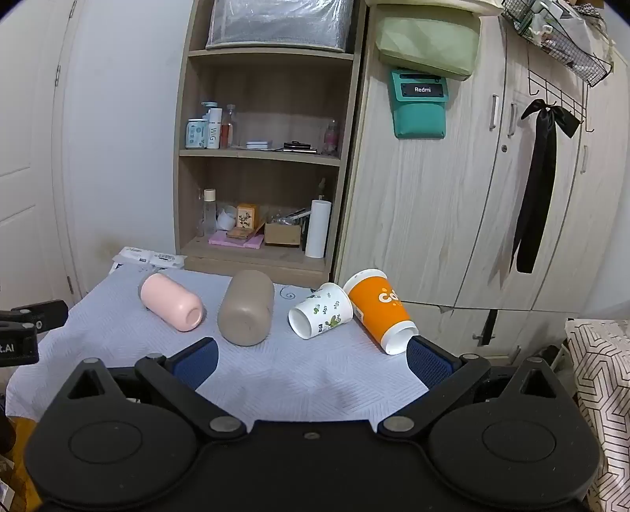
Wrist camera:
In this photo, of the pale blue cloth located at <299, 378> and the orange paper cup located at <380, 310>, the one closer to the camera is the pale blue cloth.
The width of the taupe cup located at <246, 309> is 7.2 centimeters.
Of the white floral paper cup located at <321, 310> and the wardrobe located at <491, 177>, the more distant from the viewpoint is the wardrobe.
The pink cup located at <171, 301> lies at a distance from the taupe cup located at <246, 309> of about 11.9 centimeters.
